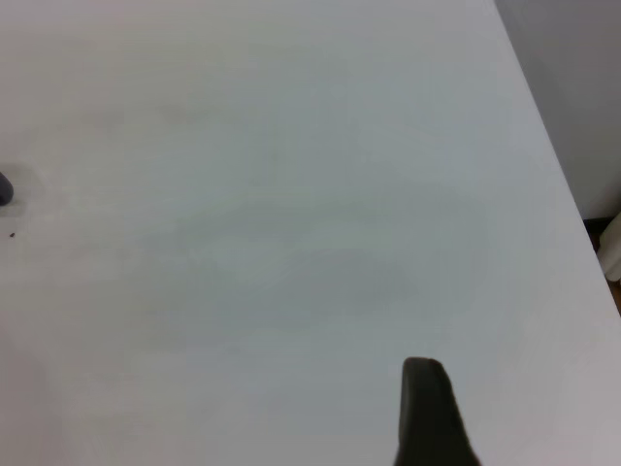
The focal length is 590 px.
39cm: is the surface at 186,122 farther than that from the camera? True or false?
True.

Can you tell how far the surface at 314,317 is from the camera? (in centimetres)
49.8cm from the camera.

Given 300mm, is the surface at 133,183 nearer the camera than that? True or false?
False.

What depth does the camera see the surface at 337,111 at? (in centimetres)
I'd say 60.2cm.

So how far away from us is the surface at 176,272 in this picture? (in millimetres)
It's about 516mm away.

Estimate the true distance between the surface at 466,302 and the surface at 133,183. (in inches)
Estimated: 12.7in.

